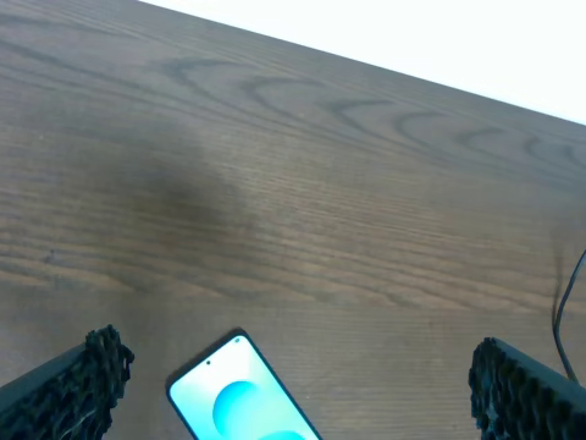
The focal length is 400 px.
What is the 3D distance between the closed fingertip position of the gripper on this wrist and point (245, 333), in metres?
0.256

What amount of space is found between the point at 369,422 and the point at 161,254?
0.759 ft

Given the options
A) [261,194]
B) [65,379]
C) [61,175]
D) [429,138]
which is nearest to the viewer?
[65,379]

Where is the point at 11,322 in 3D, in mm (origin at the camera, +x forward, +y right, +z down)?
(288, -204, 74)

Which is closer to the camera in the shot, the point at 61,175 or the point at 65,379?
the point at 65,379

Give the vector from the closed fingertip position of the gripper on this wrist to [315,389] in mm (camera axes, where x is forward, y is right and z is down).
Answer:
(243, 19, 111)

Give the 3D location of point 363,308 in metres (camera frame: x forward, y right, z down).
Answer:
(0.389, 0.069, 0.087)

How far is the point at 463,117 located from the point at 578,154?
9.39 inches

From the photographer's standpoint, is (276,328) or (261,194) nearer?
(276,328)

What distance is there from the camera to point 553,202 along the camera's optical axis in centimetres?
57.1

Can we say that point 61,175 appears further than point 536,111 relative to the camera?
No

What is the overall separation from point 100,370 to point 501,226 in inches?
20.57

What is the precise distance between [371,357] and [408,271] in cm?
10.6

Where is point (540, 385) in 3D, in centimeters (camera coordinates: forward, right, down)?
(7.5, 4.8, 3.2)

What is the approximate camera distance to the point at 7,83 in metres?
0.369

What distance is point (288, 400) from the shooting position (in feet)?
1.044

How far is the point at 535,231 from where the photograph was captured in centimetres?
52.8

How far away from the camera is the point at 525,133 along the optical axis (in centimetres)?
62.7

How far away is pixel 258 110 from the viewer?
0.457m

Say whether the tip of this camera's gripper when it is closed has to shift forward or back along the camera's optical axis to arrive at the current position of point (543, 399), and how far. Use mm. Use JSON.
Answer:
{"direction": "back", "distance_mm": 21}

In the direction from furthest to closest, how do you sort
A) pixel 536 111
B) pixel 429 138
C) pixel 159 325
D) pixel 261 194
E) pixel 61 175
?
pixel 536 111, pixel 429 138, pixel 261 194, pixel 61 175, pixel 159 325

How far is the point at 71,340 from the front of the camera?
295 millimetres

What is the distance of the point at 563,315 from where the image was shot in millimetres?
475

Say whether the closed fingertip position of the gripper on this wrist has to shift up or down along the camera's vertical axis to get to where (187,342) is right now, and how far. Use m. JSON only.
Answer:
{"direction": "down", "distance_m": 0.066}

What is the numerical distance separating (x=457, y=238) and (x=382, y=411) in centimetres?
22.5

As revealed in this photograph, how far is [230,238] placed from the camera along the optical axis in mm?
374
